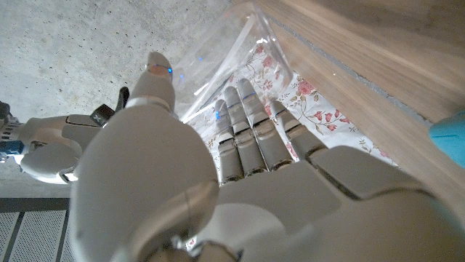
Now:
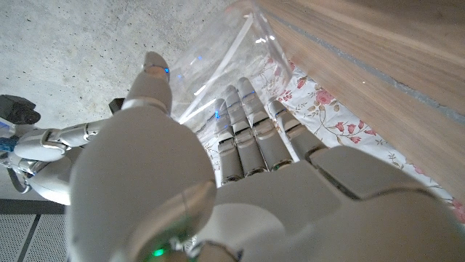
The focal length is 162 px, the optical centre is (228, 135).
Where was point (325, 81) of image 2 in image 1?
[306, 73]
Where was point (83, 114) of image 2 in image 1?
[64, 107]
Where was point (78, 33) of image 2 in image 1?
[52, 20]
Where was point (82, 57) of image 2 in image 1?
[59, 46]
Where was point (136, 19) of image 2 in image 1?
[115, 7]
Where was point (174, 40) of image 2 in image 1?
[157, 30]
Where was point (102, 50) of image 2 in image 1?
[80, 40]
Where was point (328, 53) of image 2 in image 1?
[304, 46]
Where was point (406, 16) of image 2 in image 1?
[356, 18]
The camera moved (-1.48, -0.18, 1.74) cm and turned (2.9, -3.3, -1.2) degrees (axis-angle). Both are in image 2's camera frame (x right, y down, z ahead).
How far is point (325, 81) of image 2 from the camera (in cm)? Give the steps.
In image 1: (306, 73)
Lens distortion: small, but non-square pixels can throw off triangulation
Depth by eye ≈ 45.3 cm
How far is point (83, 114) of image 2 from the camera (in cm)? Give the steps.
In image 1: (64, 107)
Lens distortion: small
Without the rotation = (64, 107) rotated by (-2.9, 3.3, 1.2) degrees = (83, 114)
Parallax in x = 83 − 83 = 0 px, too small to triangulate
Depth by eye ≈ 72.1 cm
